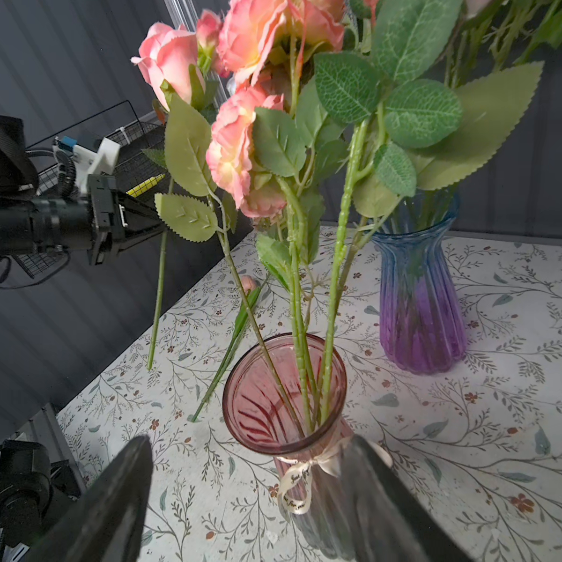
Question: If the image were mirrored left-to-right, which side would the pink vase located at (262, 428) be on relative to the purple vase located at (421, 324), right or left?
Answer: Right

Question: Would a robot that believes the purple vase located at (421, 324) is further left than the pink vase located at (262, 428) in this view be mistaken?
Answer: Yes

